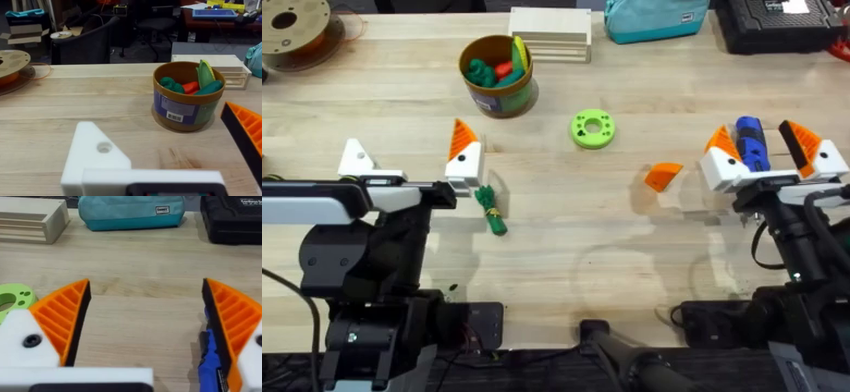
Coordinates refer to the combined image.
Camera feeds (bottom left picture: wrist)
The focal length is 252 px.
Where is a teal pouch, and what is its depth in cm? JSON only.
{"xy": [131, 203], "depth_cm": 54.5}
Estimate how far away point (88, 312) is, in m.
0.380
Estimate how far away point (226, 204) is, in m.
0.525
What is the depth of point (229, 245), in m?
0.516
